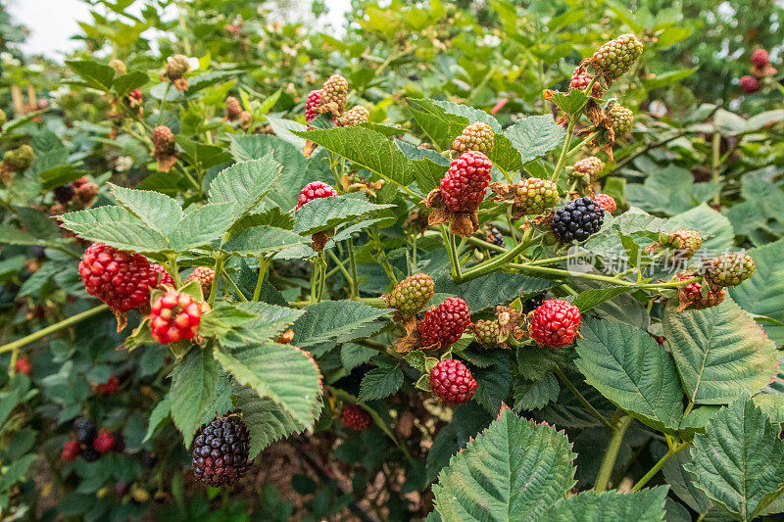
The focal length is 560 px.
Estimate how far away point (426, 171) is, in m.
0.213
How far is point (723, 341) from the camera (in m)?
0.251
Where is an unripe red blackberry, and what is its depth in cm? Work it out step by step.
Location: (117, 276)
Endpoints: (81, 259), (149, 292)
Size in the image = √((149 - 81)² + (292 - 259)²) = 76 px
Physical size ≈ 2.4 cm
Distance from the camera = focal length × physical size / size in the image = 560 × 2.4 / 76 = 17.7 cm
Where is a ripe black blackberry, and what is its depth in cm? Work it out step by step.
Location: (221, 451)
Endpoints: (212, 485), (231, 416)
Size in the image = √((231 - 212)² + (485 - 416)²) = 72 px
Physical size ≈ 2.7 cm
Distance from the camera = focal length × physical size / size in the image = 560 × 2.7 / 72 = 21.0 cm
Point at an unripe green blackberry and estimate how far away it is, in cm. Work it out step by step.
Location: (729, 269)
Endpoints: (703, 273), (756, 264)
Size in the image = √((756 - 703)² + (273 - 264)²) = 54 px
Physical size ≈ 2.1 cm
Distance from the camera = focal length × physical size / size in the image = 560 × 2.1 / 54 = 21.8 cm
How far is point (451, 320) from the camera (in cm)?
22.0
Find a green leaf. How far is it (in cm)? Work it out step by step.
Location: (506, 473)
Endpoints: (435, 502), (570, 446)
Size in the image = √((570 - 435)² + (502 - 446)²) = 146 px
Physical size ≈ 5.2 cm
Distance from the camera = focal length × physical size / size in the image = 560 × 5.2 / 146 = 19.9 cm
